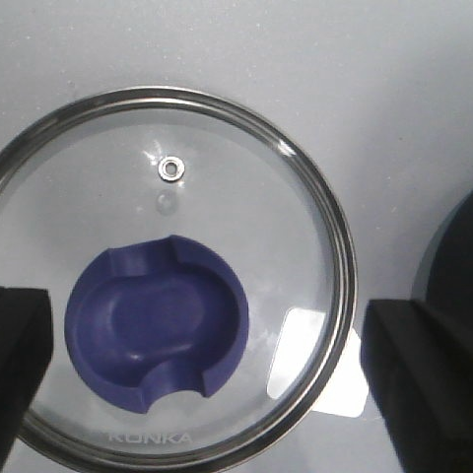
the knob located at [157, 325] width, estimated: 6.1 cm
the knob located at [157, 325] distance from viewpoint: 16.7 cm
